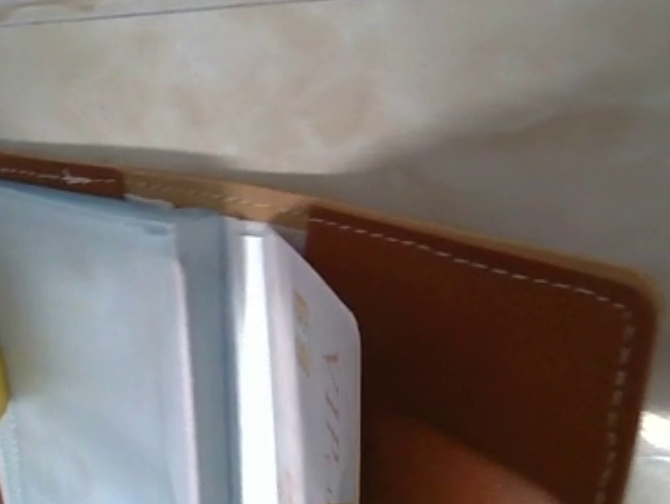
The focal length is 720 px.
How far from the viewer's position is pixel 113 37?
0.136m

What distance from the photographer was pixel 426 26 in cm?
10.9

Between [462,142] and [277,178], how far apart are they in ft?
0.114

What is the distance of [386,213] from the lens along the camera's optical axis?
0.120 metres

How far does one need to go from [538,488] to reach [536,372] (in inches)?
0.83

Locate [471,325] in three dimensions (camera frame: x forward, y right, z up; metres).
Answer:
(0.115, 0.022, -0.012)

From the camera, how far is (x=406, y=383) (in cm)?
12.2

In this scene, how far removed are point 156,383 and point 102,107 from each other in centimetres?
5.5

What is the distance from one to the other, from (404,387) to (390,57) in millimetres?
55

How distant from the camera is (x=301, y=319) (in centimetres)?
12.4

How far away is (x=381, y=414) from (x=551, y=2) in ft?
0.237

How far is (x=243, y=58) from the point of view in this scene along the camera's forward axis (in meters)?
0.125

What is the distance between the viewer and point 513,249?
0.111 m

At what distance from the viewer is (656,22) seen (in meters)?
0.095

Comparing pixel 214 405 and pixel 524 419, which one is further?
pixel 214 405

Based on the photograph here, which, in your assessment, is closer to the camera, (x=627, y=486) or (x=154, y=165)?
(x=627, y=486)

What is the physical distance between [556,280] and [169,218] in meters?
0.068

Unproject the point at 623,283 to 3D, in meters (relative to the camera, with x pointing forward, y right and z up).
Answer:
(0.105, 0.043, -0.005)

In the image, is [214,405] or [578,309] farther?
[214,405]

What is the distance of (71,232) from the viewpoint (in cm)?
13.8

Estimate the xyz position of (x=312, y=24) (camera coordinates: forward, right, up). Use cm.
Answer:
(11.7, -0.4, 3.7)
